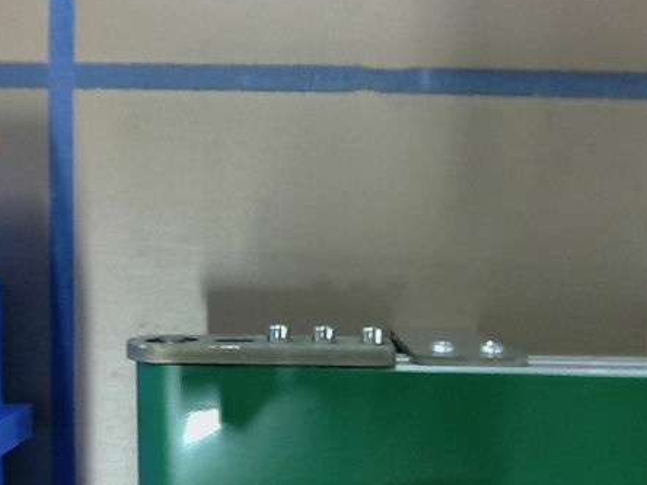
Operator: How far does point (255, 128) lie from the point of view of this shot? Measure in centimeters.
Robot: about 27 cm
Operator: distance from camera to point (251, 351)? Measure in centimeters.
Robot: about 20 cm
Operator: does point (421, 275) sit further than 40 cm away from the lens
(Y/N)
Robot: N
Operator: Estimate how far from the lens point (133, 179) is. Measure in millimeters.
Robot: about 268 mm
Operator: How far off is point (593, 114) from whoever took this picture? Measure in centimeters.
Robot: about 27 cm
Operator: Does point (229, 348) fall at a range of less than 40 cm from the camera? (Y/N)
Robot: Y
